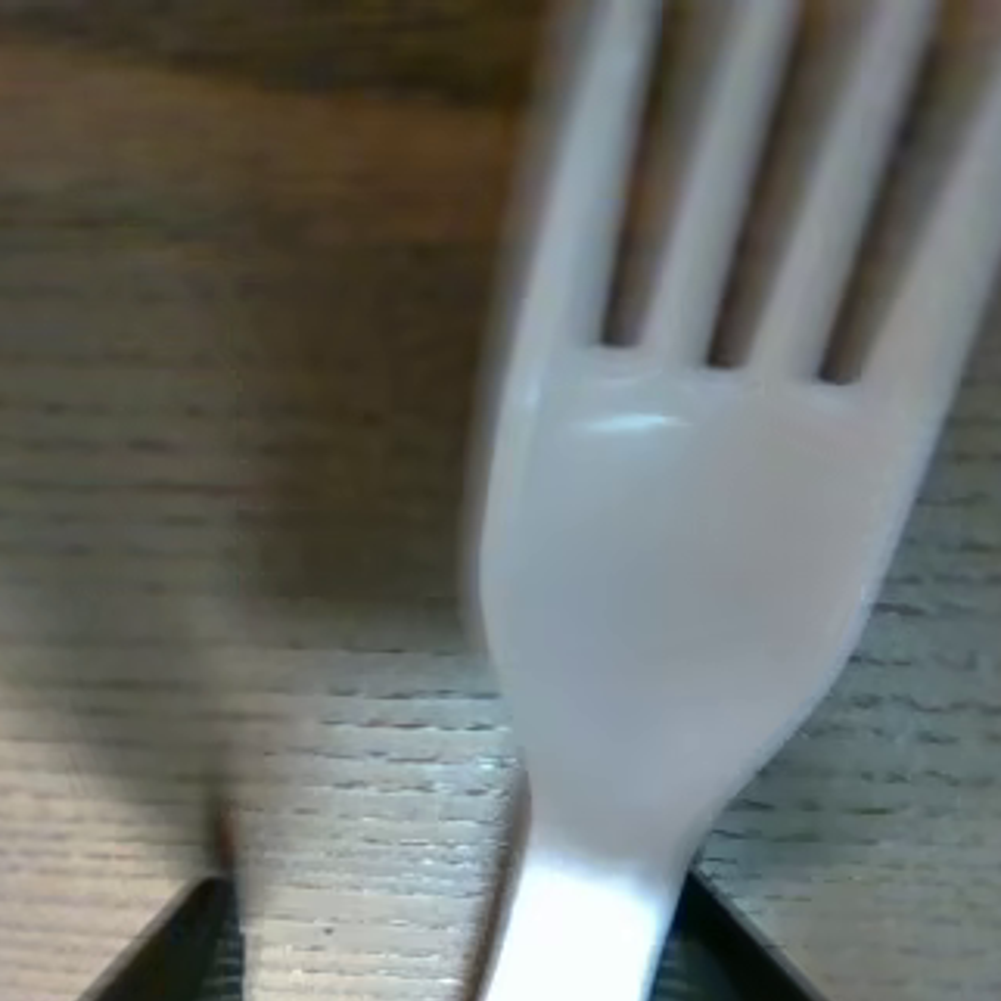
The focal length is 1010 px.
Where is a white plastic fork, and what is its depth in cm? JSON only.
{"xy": [694, 498], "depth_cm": 6.7}
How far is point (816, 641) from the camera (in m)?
0.073
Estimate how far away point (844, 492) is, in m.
0.066
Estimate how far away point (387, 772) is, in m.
0.089
